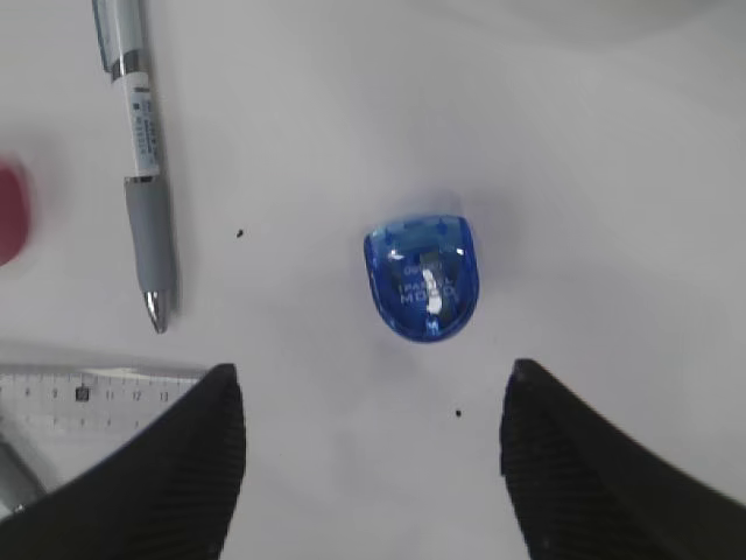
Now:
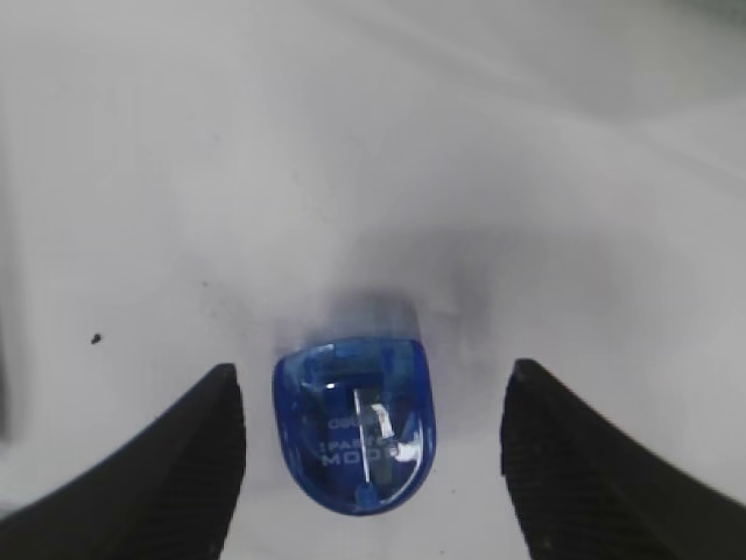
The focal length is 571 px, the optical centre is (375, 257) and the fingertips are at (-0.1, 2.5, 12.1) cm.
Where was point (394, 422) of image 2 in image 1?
[449, 276]
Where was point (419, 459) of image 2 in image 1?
[467, 303]
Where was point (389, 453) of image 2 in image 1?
[447, 293]
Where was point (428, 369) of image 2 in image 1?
[472, 241]
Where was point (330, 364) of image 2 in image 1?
[402, 239]
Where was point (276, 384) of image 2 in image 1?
[365, 251]
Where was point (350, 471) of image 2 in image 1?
[419, 307]
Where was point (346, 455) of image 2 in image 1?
[417, 294]
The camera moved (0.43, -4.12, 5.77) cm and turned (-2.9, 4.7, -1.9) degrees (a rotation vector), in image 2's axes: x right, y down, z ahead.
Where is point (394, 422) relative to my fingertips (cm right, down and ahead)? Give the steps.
Same point in image 1: (449, 276)
Lens distortion: small
Corrected for the turn = (449, 276) rotated by (2.9, -4.7, 1.9) degrees = (402, 249)
Disparity in y = 249 - 422 = -173 px
Pixels from centre = 249 - 257 = -8 px
Depth = (focal length × move down - pixels from centre × move ahead) / disparity = (571 × (-4.12) - (-8) × 5.77) / (-173) = (-2352.52 - (-46.16)) / (-173) = -2306.36 / (-173) = 13.3 cm
Right of the camera = (x - centre x) × depth / focal length = (394 - 375) × 13.3 / 571 = 0.4 cm
Down from the camera = (y - centre y) × depth / focal length = (422 - 257) × 13.3 / 571 = 3.8 cm
Offset = (right, down, depth) - fingertips = (0.4, 3.8, 13.3) - (-0.1, 2.5, 12.1) = (0.5, 1.3, 1.2) cm
Between the fingers? maybe
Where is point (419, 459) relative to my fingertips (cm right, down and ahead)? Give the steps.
Same point in image 1: (467, 303)
Lens distortion: small
Corrected for the turn = (467, 303) rotated by (2.9, -4.7, 1.9) degrees = (418, 276)
Disparity in y = 276 - 459 = -183 px
Pixels from centre = 276 - 257 = 19 px
Depth = (focal length × move down - pixels from centre × move ahead) / disparity = (571 × (-4.12) - 19 × 5.77) / (-183) = (-2352.52 - 109.63) / (-183) = -2462.15 / (-183) = 13.5 cm
Right of the camera = (x - centre x) × depth / focal length = (419 - 375) × 13.5 / 571 = 1.0 cm
Down from the camera = (y - centre y) × depth / focal length = (459 - 257) × 13.5 / 571 = 4.8 cm
Offset = (right, down, depth) - fingertips = (1.0, 4.8, 13.5) - (-0.1, 2.5, 12.1) = (1.1, 2.3, 1.4) cm
Between the fingers? no
